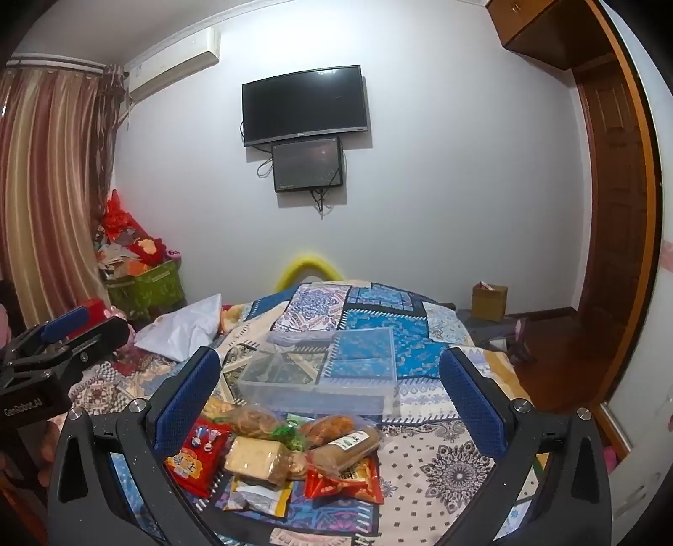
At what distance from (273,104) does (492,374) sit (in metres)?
1.591

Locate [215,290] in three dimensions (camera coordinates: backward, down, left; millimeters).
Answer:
(-1755, 83, 813)

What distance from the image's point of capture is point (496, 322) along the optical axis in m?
1.225

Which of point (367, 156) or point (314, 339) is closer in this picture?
point (314, 339)

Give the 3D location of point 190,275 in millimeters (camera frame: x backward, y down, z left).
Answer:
(-1740, -26, 1024)

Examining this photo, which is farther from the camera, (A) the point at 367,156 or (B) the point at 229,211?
(B) the point at 229,211

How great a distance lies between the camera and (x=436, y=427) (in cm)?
32.3

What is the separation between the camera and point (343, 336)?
51.4 centimetres

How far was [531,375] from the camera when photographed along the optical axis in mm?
1078

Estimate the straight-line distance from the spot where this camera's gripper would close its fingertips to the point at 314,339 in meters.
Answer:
0.441

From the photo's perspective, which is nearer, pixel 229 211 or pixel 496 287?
pixel 496 287

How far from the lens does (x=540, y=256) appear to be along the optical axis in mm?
1381

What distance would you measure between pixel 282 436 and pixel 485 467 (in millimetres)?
281

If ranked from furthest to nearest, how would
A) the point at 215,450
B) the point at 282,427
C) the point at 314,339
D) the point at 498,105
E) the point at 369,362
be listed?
the point at 498,105
the point at 314,339
the point at 369,362
the point at 282,427
the point at 215,450

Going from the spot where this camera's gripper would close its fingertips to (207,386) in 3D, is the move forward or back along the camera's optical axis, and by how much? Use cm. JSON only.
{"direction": "back", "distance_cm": 3.9}

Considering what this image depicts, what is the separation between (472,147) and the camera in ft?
4.081

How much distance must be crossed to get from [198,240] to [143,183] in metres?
0.723

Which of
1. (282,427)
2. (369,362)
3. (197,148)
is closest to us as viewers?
(282,427)

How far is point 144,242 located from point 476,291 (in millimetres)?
2139

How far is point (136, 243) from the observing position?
142.8 centimetres

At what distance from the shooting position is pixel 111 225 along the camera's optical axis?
4.852 ft

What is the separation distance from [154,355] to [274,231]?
1.012 meters

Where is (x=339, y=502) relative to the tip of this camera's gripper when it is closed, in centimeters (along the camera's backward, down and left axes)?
(-9.5, 23.0, -1.1)

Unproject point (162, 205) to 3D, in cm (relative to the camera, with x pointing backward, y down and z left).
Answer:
(-159.0, -54.3, 122.7)

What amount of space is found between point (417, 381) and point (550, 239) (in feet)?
5.667

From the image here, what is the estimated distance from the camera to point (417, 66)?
112.0 centimetres

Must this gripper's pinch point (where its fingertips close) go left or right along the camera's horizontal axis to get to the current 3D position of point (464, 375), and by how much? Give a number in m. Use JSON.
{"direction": "right", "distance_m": 0.050}
